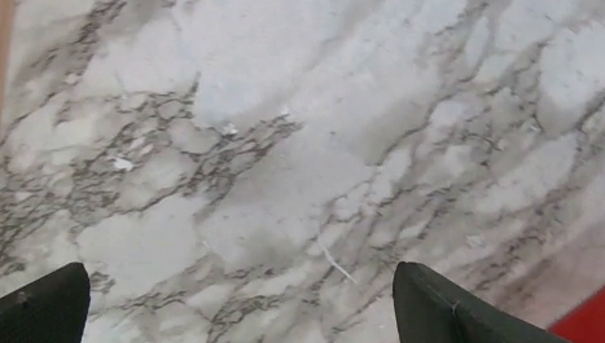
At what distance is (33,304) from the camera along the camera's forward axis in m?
0.109

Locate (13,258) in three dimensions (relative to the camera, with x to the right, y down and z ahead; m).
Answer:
(-0.137, 0.041, 0.254)

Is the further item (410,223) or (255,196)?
(410,223)

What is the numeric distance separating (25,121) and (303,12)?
0.487ft

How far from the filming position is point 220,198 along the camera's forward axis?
0.920 feet

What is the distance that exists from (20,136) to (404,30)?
0.204 metres

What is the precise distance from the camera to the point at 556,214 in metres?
0.328

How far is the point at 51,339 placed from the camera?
118 millimetres

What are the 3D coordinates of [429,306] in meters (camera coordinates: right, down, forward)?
(0.027, 0.029, 0.121)

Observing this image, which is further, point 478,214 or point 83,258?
point 478,214

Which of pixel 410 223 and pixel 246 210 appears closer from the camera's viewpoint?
pixel 246 210

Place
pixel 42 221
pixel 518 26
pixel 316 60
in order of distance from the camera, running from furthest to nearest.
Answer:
pixel 518 26 > pixel 316 60 > pixel 42 221

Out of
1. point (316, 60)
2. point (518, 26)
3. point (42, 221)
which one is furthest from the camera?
point (518, 26)

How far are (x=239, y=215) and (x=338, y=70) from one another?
92 mm

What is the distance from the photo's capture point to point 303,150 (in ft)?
0.960

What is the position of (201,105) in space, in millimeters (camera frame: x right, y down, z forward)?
(-51, -33, 281)

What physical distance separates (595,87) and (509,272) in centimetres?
12.0

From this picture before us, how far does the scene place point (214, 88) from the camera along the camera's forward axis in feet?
0.928

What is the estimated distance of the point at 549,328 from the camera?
0.322 m

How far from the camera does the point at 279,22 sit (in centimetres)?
29.3

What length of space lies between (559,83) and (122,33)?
0.242 metres

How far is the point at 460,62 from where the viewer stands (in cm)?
31.8

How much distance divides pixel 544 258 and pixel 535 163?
5.4cm
